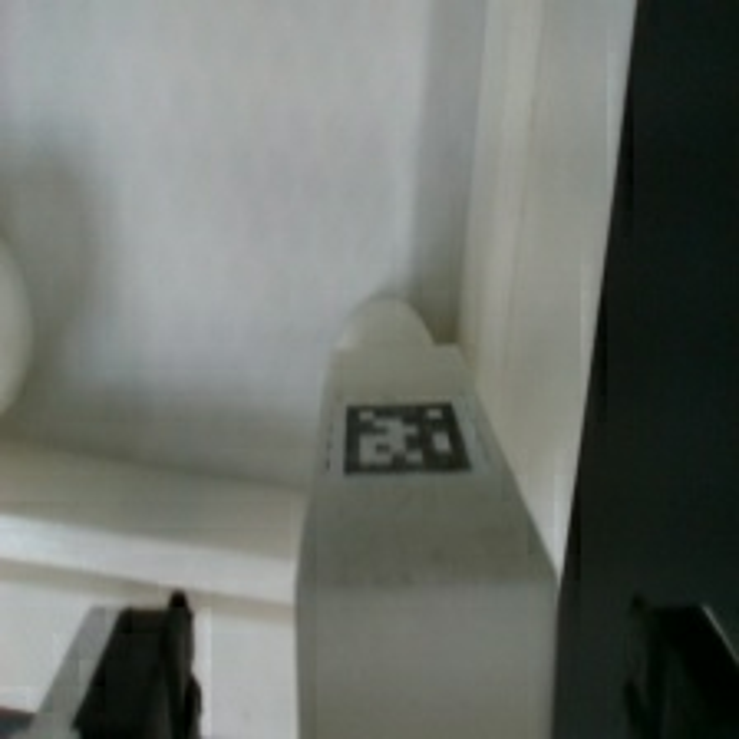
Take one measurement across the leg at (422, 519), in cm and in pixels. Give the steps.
Physical size ≈ 3.0 cm
Edge pixels: (308, 519), (532, 519)
Size in pixels = 532 − 308 = 224 px
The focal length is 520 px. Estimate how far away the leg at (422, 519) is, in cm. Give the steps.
Depth = focal length × physical size / size in pixels = 520 × 3.0 / 224 = 7.0 cm
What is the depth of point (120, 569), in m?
0.13
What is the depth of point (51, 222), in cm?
14.2
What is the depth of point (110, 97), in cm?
13.8
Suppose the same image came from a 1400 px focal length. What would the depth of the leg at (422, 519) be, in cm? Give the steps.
Depth = focal length × physical size / size in pixels = 1400 × 3.0 / 224 = 18.8 cm
